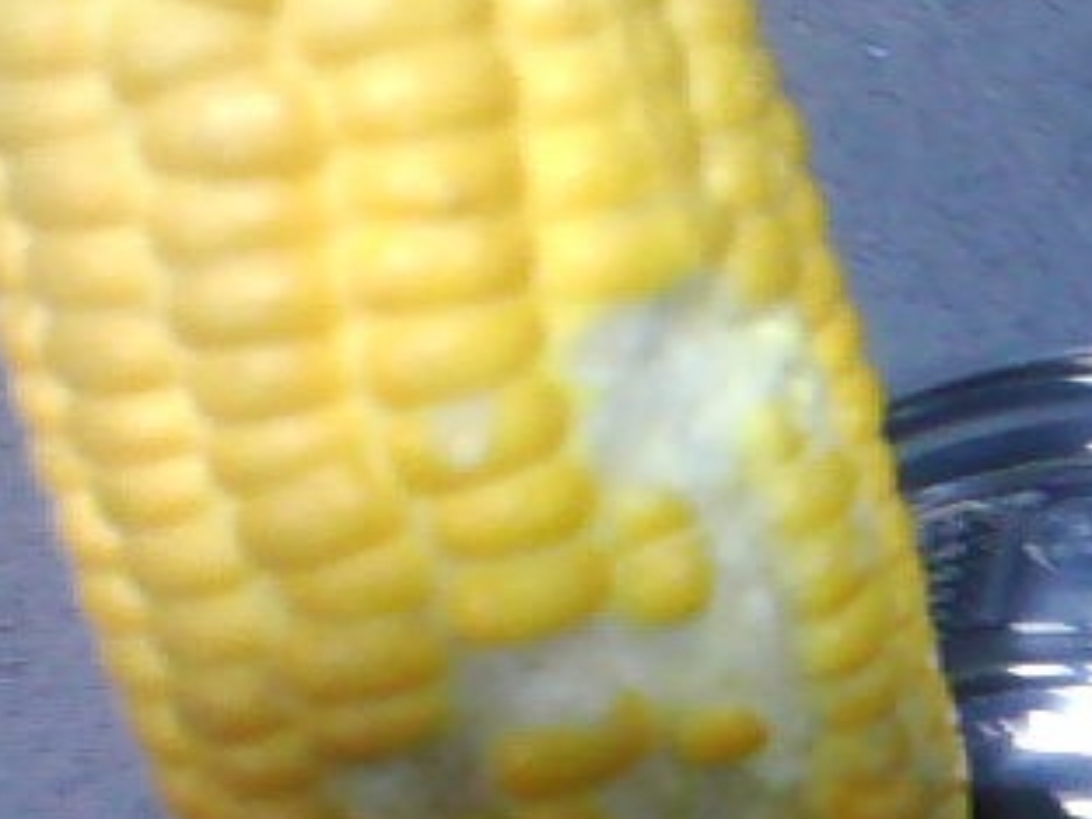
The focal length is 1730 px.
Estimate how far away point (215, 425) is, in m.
0.081
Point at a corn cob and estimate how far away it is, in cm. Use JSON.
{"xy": [418, 313], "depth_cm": 7.9}
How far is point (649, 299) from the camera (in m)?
0.083
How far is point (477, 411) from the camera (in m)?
0.080
